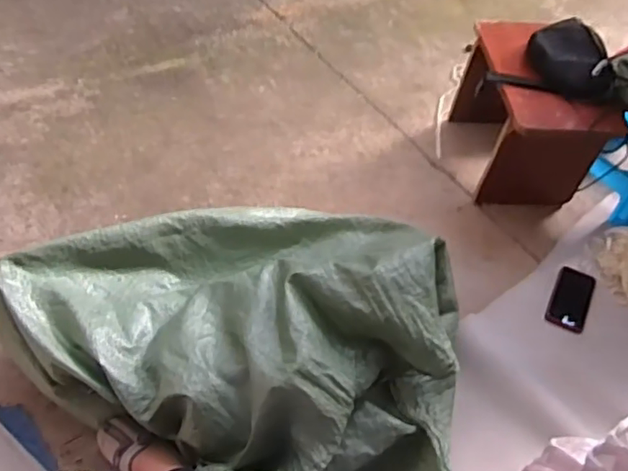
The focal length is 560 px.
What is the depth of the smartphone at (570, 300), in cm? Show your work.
Opposite edges: (580, 271), (562, 328)
Physical size across the line of sight ≈ 12.9 cm
Apparent size = √((580 - 562)² + (328 - 271)²) = 60 px
Distance from the camera = focal length × physical size / apparent size = 560 × 12.9 / 60 = 120.4 cm
